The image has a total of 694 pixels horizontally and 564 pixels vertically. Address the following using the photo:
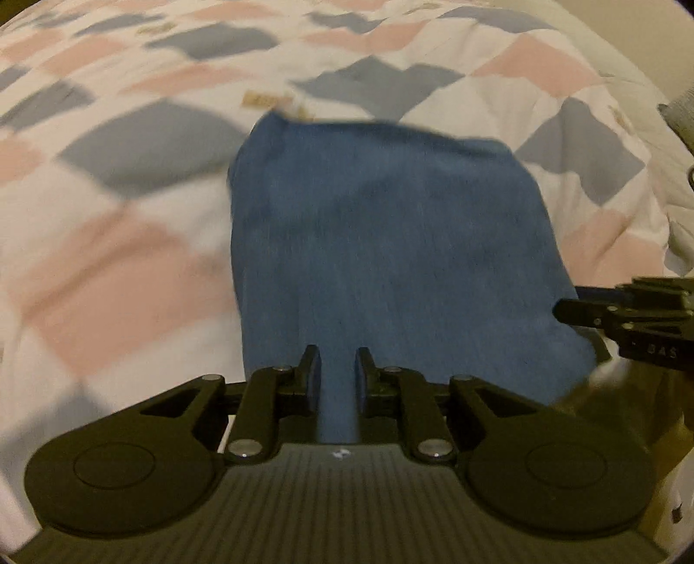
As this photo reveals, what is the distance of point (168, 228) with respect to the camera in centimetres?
20.9

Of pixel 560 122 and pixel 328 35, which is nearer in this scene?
pixel 560 122

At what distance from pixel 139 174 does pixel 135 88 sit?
0.18 meters

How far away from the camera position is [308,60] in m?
0.38

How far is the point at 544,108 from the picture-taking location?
0.939 feet

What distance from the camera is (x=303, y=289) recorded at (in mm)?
167

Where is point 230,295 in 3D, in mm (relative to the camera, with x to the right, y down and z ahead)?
(-73, 10, 200)

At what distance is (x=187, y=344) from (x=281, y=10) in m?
0.67

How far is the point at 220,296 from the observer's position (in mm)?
197

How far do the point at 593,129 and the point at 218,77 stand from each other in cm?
46.8

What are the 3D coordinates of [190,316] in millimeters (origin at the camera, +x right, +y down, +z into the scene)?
(-95, 23, 185)

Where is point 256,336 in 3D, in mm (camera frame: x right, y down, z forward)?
(-45, 29, 161)

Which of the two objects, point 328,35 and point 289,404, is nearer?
point 289,404

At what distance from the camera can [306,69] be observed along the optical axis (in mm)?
367

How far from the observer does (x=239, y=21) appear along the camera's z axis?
16.62 inches

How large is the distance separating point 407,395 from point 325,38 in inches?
21.88

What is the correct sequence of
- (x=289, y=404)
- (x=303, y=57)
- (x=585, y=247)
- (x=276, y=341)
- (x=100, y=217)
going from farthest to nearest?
1. (x=303, y=57)
2. (x=585, y=247)
3. (x=100, y=217)
4. (x=276, y=341)
5. (x=289, y=404)

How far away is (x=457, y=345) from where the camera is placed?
171mm

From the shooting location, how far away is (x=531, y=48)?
1.027 feet

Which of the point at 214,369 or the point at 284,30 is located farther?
the point at 284,30

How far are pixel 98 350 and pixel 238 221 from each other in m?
0.12

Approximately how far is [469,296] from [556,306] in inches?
3.17

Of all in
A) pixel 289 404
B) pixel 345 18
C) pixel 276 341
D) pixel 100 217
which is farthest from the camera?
pixel 345 18
